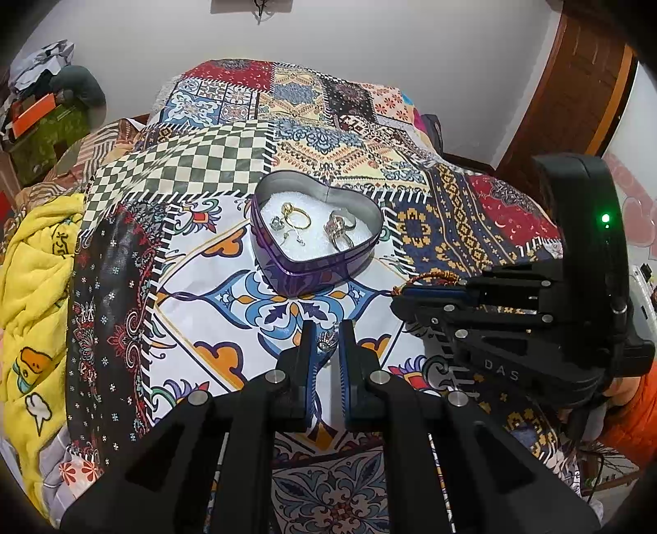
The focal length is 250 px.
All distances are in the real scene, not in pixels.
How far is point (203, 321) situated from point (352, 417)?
0.107m

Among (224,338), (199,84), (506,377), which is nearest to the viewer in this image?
(506,377)

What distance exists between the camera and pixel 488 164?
1.827m

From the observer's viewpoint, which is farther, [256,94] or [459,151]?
[459,151]

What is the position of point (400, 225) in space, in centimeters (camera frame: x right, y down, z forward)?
(6.8, -3.7, 23.4)

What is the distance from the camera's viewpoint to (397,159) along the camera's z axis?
0.288 meters

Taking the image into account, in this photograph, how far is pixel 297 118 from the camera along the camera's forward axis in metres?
0.492

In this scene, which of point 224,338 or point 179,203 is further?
point 179,203

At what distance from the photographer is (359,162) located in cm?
24.8

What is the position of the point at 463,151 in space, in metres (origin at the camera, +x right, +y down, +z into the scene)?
(1.092, -0.925, 1.702)

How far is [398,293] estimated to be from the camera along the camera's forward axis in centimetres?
17.9

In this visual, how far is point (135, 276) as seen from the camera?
14.9 cm

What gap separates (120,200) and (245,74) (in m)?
0.544

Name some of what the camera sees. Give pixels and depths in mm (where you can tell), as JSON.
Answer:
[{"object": "patchwork bedspread", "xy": [197, 173], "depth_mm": 205}, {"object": "small silver pendant", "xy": [327, 341], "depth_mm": 144}, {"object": "yellow cartoon blanket", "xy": [32, 263]}, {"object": "wooden door", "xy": [582, 90]}, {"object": "purple heart-shaped tin", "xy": [313, 270], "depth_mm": 149}]

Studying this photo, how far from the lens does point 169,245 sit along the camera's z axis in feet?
0.535

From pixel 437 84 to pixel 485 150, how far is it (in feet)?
2.710

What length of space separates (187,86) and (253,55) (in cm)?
88.0

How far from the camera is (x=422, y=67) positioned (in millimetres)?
1106
